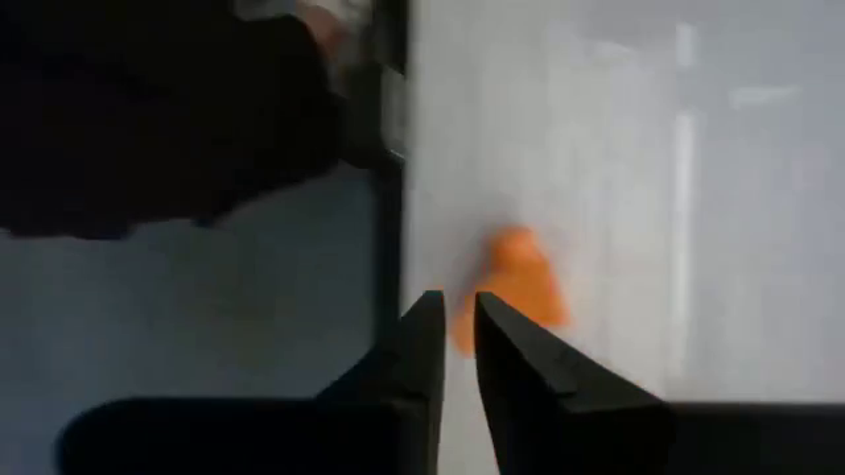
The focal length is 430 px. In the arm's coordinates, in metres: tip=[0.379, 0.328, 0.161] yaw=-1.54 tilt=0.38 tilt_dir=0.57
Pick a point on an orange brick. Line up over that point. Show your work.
Orange brick: at (519, 285)
Where the gripper would land: (488, 260)
Error right in the image ≈ 0.018 m
Error up in the image ≈ -0.013 m
Image right, in the arm's axes = (cos(yaw), sin(yaw)) = (cos(-1.54), sin(-1.54)) = (0.031, -1.000)
Image up, in the arm's axes = (-sin(yaw), cos(yaw)) = (1.000, 0.031)
Move = error right × image right + error up × image up = 0.018 × (0.031, -1.000) + (-0.013) × (1.000, 0.031) = (-0.012, -0.018) m
Goal = tip + move = (0.379, 0.328) + (-0.012, -0.018) = (0.367, 0.310) m
Distance to move = √((-0.012)² + (-0.018)²) = 0.022 m
Lined up before the move (within 0.02 m)? 0.022 ≥ 0.02, so no
